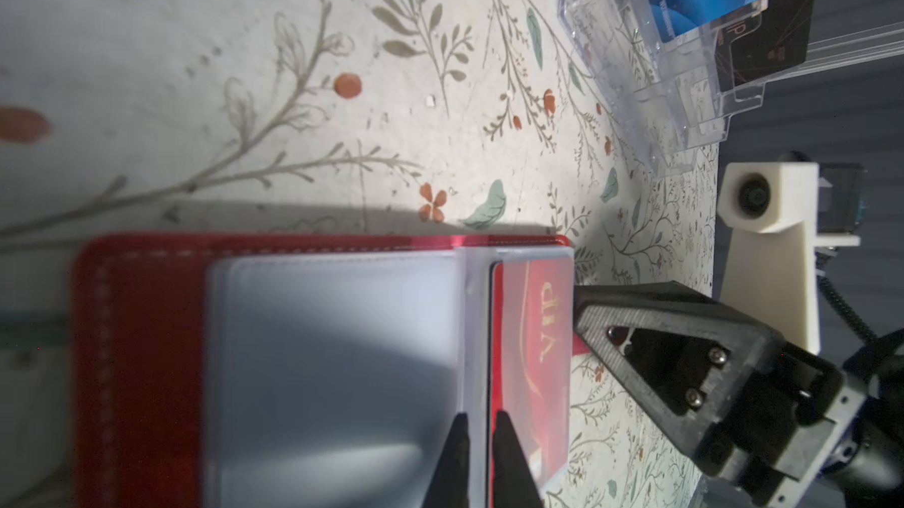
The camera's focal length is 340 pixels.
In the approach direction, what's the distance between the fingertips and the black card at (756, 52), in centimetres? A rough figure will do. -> The black card at (756, 52): 21 centimetres.
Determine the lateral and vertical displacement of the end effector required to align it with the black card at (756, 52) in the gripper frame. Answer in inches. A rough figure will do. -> You'd move 8 inches to the right and 4 inches up.
